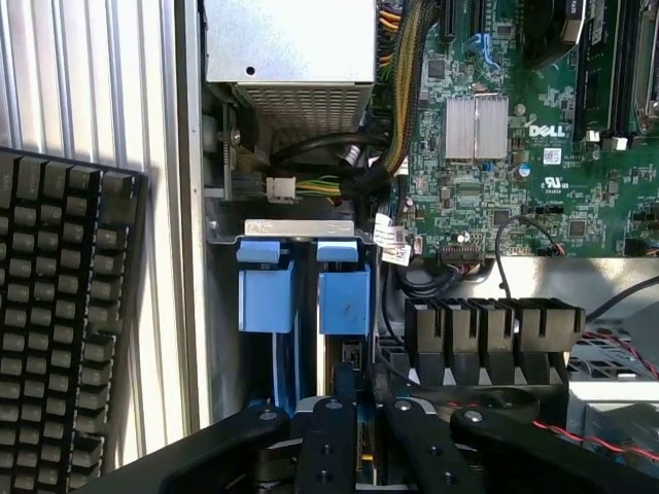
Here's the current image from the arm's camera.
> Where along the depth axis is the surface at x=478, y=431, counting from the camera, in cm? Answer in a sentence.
The z-distance from the camera to the surface at x=478, y=431 is 9.4 cm.
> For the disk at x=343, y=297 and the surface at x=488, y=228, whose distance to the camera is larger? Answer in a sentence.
When the disk at x=343, y=297 and the surface at x=488, y=228 are compared by camera distance, the farther is the surface at x=488, y=228.
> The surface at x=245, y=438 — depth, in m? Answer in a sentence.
Seen from the camera, the surface at x=245, y=438 lies at a depth of 0.093 m.
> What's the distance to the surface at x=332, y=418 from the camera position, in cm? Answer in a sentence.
Looking through the camera, the surface at x=332, y=418 is about 10.0 cm away.
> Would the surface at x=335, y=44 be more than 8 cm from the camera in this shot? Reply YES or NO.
YES
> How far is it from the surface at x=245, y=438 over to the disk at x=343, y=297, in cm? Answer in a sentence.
Measured in 3D, the distance from the surface at x=245, y=438 to the disk at x=343, y=297 is 8.3 cm.
